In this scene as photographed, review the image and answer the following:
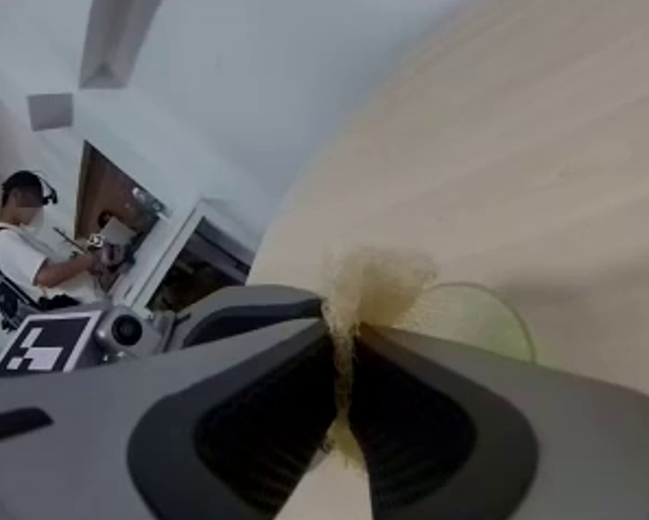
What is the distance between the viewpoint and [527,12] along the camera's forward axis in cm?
33.5

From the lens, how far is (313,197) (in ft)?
1.777

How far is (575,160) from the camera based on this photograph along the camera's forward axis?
0.222 meters

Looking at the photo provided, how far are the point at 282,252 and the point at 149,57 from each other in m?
0.998

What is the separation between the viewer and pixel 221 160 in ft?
4.492

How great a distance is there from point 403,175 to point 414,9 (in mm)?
484

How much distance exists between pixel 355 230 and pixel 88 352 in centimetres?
30.3

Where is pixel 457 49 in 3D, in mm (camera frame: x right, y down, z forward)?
(221, -333, 437)

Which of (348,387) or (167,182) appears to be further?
(167,182)

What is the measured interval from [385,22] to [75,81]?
1.271 meters

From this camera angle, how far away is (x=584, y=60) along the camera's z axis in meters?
0.240

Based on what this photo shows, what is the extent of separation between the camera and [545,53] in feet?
0.937

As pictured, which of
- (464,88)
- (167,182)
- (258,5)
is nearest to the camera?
(464,88)

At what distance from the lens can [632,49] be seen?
19.7 cm

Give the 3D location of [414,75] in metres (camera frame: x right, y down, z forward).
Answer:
(0.161, -0.321, 0.509)

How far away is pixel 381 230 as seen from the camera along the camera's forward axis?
0.370 m
